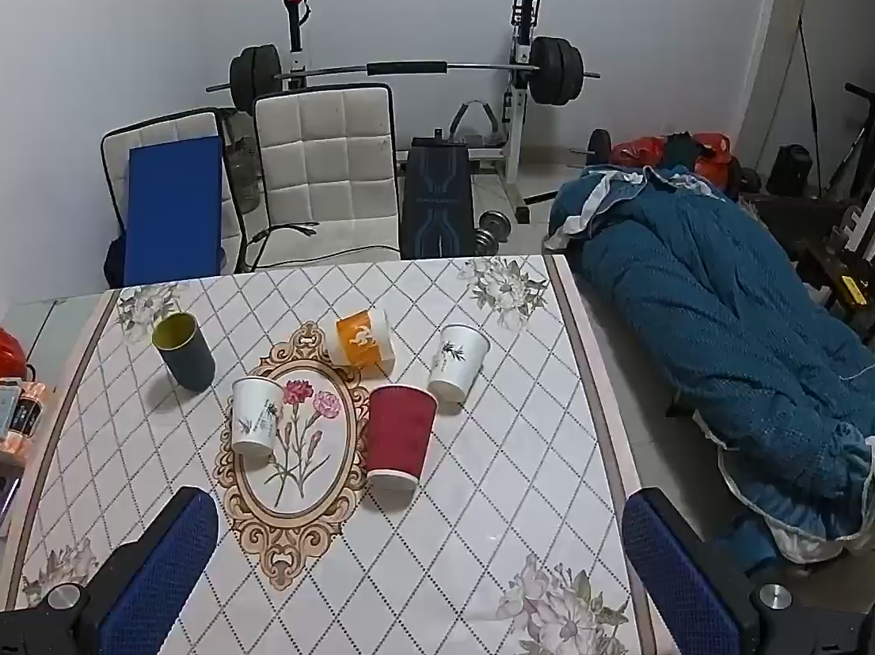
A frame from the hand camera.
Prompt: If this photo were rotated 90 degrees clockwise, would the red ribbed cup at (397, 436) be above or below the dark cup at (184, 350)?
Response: Below

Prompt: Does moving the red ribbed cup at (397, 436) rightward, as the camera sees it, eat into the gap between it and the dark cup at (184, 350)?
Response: No

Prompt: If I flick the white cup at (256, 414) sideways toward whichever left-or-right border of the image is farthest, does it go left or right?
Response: Right

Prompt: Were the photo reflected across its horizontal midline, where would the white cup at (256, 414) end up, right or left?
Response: Left

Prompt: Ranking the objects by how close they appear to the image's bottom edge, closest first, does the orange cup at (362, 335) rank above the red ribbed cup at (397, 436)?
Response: No

